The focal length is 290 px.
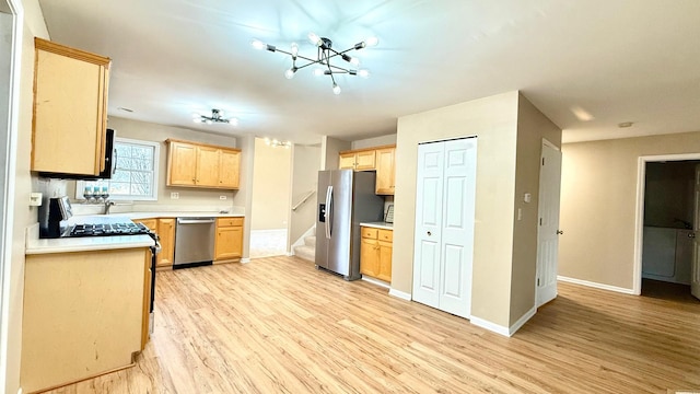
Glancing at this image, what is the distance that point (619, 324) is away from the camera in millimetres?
3246

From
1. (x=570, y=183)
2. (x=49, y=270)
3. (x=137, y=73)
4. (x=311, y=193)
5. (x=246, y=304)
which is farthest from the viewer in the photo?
(x=311, y=193)

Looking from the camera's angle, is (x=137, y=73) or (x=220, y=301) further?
(x=220, y=301)

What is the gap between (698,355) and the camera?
104 inches

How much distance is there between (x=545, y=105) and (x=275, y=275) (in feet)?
14.0

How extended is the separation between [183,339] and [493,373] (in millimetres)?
2550

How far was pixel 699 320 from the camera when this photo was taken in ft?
11.4

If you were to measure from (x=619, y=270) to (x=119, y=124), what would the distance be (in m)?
8.15

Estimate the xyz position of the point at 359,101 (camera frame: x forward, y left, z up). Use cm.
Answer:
(340, -11, 111)

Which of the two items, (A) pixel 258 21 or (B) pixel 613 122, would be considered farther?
(B) pixel 613 122

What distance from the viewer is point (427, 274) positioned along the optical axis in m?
3.62

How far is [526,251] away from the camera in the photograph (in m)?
3.22

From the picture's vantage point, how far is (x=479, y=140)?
316 centimetres

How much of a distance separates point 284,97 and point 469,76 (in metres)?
1.97

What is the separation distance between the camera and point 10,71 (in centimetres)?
142

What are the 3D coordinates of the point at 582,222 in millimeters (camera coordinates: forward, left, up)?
(4887, -3865, -427)

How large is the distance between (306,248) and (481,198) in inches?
152

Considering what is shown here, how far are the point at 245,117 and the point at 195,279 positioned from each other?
2.49 meters

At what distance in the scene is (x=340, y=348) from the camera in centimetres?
249

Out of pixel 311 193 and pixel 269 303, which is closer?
pixel 269 303

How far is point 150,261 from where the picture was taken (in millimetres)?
2309

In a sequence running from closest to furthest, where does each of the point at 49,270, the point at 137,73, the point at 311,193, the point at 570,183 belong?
the point at 49,270 → the point at 137,73 → the point at 570,183 → the point at 311,193

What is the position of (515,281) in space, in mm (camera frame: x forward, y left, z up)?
(2992, -1687, -863)
